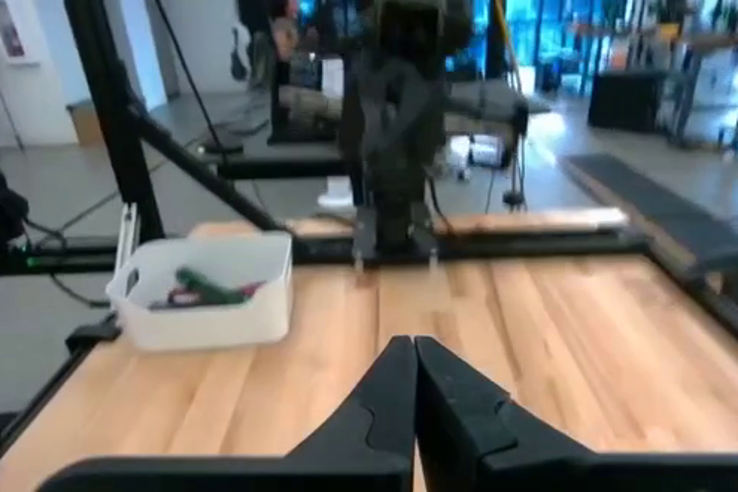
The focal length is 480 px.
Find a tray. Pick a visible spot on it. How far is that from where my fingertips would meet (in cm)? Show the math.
Where the fingertips would meet: at (417, 354), depth: about 10.9 cm
Tray: at (270, 316), depth: about 53.7 cm
Forward = object depth - fingertip depth = 53.7 - 10.9 = 42.8 cm
Right of the fingertips: about -12.2 cm
Down from the fingertips: about 3.1 cm
Total distance = sqrt(forward^2 + right^2 + down^2) = sqrt(42.8^2 + (-12.2)^2 + 3.1^2) = 44.6 cm
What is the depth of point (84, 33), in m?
0.572
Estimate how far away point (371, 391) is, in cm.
7.6
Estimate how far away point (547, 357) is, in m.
0.512
